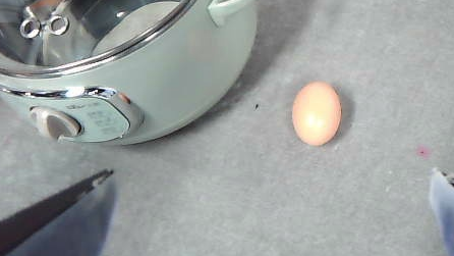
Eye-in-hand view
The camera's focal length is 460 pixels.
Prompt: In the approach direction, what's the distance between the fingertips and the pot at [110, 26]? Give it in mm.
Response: About 365 millimetres.

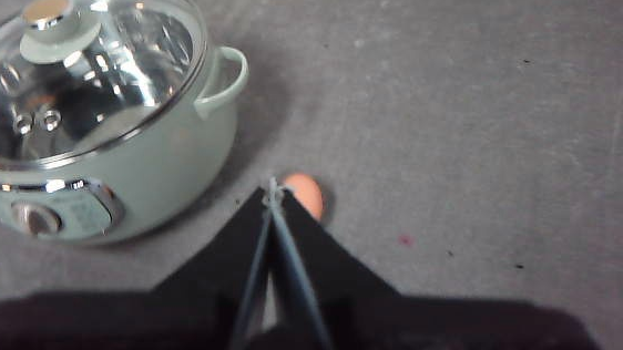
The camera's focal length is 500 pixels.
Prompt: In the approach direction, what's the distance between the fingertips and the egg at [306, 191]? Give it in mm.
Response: About 259 millimetres.

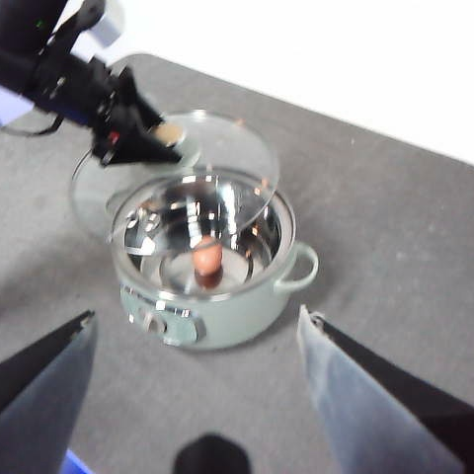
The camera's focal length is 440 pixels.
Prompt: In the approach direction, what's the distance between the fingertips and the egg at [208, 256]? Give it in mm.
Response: About 417 millimetres.

